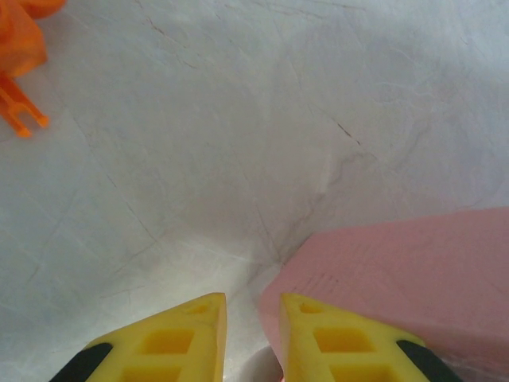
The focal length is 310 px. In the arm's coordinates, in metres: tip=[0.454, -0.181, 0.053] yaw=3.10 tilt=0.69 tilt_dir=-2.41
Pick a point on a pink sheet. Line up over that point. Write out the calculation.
Pink sheet: pixel (430, 276)
Where the gripper would land: (212, 285)
Gap right in the picture ≈ 0.031 m
Gap up in the picture ≈ 0.013 m
Picture right, in the arm's axes = (cos(yaw), sin(yaw)) = (cos(3.10), sin(3.10)) = (-0.999, 0.042)
Picture up, in the arm's axes = (-sin(yaw), cos(yaw)) = (-0.042, -0.999)
Move = gap right × picture right + gap up × picture up = 0.031 × (-0.999, 0.042) + 0.013 × (-0.042, -0.999) = (-0.032, -0.012) m
Goal = tip + move = (0.454, -0.181) + (-0.032, -0.012) = (0.422, -0.193) m
Distance to move = √((-0.032)² + (-0.012)²) = 0.034 m
Lined up to begin with (within 0.02 m)? 0.034 ≥ 0.02, so no
